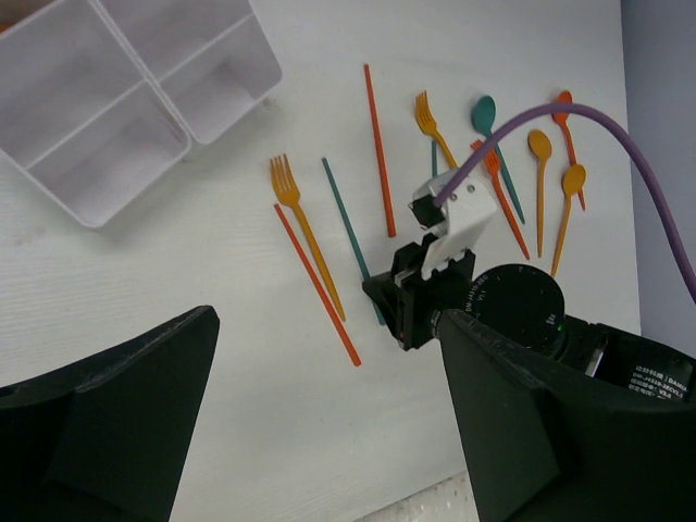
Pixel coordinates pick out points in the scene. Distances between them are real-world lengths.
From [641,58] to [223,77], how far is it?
713mm

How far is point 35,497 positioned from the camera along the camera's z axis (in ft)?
0.22

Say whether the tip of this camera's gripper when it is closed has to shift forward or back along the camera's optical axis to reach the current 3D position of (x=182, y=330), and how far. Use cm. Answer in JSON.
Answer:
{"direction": "back", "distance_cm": 2.8}

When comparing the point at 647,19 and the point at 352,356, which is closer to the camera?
the point at 352,356

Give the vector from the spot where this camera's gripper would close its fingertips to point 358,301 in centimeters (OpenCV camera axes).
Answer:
(2.1, 1.9, 30.1)

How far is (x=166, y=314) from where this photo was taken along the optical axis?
1.189 ft

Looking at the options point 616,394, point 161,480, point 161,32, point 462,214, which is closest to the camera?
point 616,394

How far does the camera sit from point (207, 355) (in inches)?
5.64

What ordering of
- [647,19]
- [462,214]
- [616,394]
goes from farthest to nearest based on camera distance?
[647,19] > [462,214] > [616,394]

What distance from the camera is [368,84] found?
0.45 m

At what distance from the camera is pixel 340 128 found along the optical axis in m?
0.44

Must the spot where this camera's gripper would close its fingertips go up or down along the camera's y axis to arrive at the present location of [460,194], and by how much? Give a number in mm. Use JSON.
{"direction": "up", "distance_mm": 69}

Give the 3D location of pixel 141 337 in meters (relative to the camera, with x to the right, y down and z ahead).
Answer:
(-0.053, 0.018, 0.111)

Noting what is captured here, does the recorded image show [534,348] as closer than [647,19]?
Yes

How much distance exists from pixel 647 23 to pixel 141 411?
3.018 ft

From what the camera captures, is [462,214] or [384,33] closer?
[462,214]

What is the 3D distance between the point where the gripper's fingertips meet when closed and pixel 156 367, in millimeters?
61

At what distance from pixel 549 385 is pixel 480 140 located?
19.83 inches

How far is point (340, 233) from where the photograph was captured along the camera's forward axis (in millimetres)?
440

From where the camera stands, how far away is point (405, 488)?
1.580 ft

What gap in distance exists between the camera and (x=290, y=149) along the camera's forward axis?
414 millimetres

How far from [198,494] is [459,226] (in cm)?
32.2

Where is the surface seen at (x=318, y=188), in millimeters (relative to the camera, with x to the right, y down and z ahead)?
(-26, -79, 428)

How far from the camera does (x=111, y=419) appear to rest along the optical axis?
85mm

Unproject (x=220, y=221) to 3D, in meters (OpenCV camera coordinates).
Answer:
(-0.111, -0.042, 0.383)

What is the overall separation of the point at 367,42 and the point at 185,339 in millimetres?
427

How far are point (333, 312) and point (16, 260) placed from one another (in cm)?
26.7
